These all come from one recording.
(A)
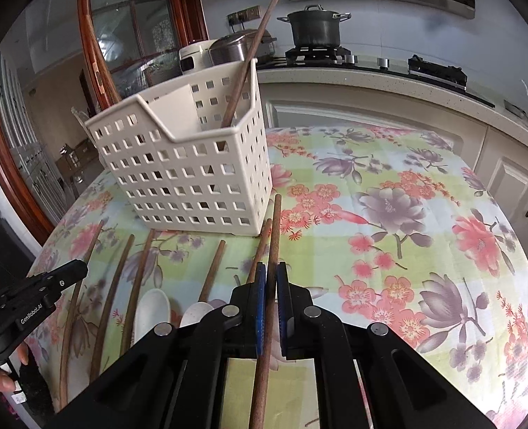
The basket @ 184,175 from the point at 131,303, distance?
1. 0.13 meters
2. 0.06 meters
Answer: 1
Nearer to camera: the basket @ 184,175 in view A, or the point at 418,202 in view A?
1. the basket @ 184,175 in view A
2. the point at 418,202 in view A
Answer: 1
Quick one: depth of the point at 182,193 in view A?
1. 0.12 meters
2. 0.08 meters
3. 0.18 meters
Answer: 3
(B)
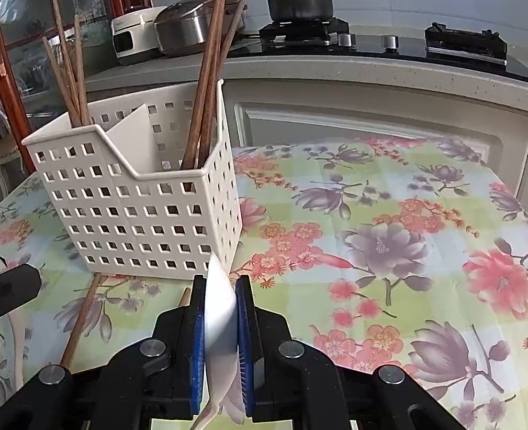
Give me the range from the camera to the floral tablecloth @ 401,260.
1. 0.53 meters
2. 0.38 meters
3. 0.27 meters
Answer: 3
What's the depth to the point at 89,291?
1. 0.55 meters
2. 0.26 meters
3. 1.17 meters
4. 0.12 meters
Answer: 2
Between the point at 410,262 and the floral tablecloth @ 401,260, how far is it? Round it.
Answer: 0.01 meters
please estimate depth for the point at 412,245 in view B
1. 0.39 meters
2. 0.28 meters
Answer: 2
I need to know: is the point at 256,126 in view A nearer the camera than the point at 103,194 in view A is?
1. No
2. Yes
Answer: 2
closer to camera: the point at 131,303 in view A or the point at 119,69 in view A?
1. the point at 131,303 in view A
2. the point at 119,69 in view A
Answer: 1
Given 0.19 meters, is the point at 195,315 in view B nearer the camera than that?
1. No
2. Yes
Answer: 2
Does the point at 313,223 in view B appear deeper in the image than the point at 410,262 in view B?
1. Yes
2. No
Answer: 1
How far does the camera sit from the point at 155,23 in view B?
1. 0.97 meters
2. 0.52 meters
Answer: 1
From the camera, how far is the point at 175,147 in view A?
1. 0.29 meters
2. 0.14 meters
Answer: 2
